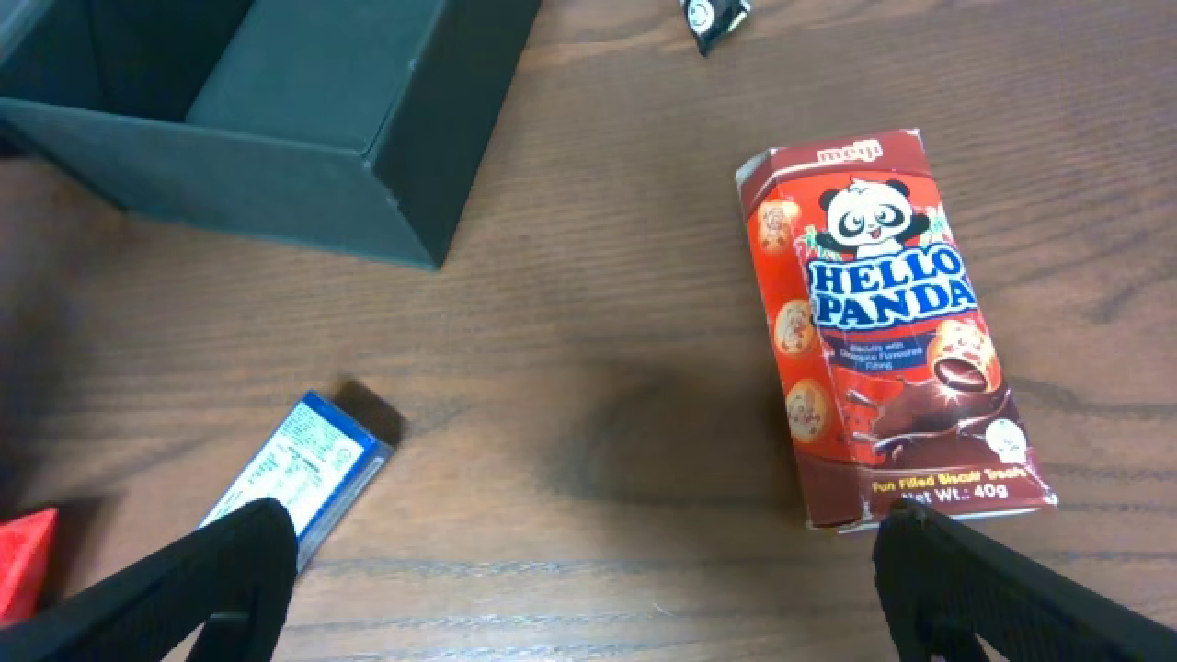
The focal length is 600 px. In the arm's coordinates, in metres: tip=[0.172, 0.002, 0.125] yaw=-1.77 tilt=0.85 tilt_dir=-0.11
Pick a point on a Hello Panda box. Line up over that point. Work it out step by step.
Hello Panda box: at (905, 420)
Spot straight below the gripper: (623, 573)
Offset right in the picture ≈ 0.093 m
Offset up in the picture ≈ 0.044 m
Picture right, in the arm's axes = (cos(yaw), sin(yaw)) = (cos(-1.77), sin(-1.77)) = (-0.198, -0.980)
Picture up, in the arm's axes = (-sin(yaw), cos(yaw)) = (0.980, -0.198)
Move = offset right × picture right + offset up × picture up = 0.093 × (-0.198, -0.980) + 0.044 × (0.980, -0.198) = (0.025, -0.100) m
New position = tip + move = (0.172, 0.002) + (0.025, -0.100) = (0.197, -0.098) m
Distance to move = √(0.025² + (-0.100)²) = 0.103 m
Lined up already (within 0.02 m)? 0.103 ≥ 0.02, so no
